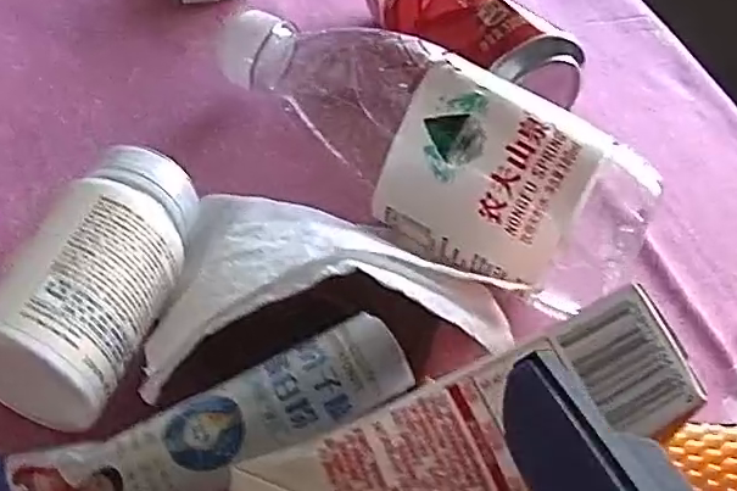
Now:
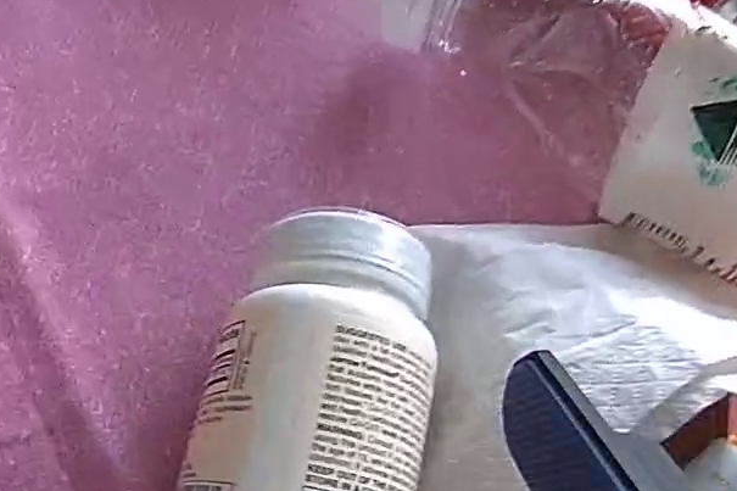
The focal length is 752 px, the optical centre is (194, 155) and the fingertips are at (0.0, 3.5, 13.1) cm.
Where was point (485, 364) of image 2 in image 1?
[210, 259]
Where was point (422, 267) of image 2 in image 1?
[186, 194]
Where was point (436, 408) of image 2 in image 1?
[174, 284]
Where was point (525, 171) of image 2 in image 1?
[326, 185]
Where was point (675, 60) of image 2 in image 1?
[424, 90]
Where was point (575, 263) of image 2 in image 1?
[310, 215]
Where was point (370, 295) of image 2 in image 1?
[138, 193]
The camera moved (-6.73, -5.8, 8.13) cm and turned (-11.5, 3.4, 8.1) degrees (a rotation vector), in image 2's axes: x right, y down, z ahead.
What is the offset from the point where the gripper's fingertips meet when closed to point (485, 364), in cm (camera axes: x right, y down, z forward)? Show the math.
Same point in image 1: (210, 259)
Lens distortion: noticeable, but triangulation still works here
Without the rotation = (210, 259) rotated by (11.5, -3.4, -8.1) degrees = (169, 108)
Shift in x = 169 - 485 = -316 px
Pixels from centre = 169 - 194 = -25 px
Depth = (focal length * move right - pixels from centre * move ahead) / shift = (752 * (-6.73) - (-25) * 8.13) / (-316) = (-5060.96 - (-203.25)) / (-316) = -4857.71 / (-316) = 15.4 cm
Right of the camera: about 6.5 cm
Down from the camera: about 4.7 cm
From the fingertips = (right, down, depth) - fingertips = (6.5, 4.7, 15.4) - (0.0, 3.5, 13.1) = (6.5, 1.2, 2.3) cm
Between the fingers? no
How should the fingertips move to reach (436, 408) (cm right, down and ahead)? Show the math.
Same point in image 1: (174, 284)
Lens distortion: noticeable, but triangulation still works here
Without the rotation = (174, 284) rotated by (11.5, -3.4, -8.1) degrees = (137, 137)
Shift in x = 137 - 436 = -299 px
Pixels from centre = 137 - 194 = -57 px
Depth = (focal length * move right - pixels from centre * move ahead) / shift = (752 * (-6.73) - (-57) * 8.13) / (-299) = (-5060.96 - (-463.41)) / (-299) = -4597.55 / (-299) = 15.4 cm
Right of the camera: about 5.4 cm
Down from the camera: about 5.6 cm
From the fingertips = (right, down, depth) - fingertips = (5.4, 5.6, 15.4) - (0.0, 3.5, 13.1) = (5.4, 2.1, 2.3) cm
Between the fingers? no
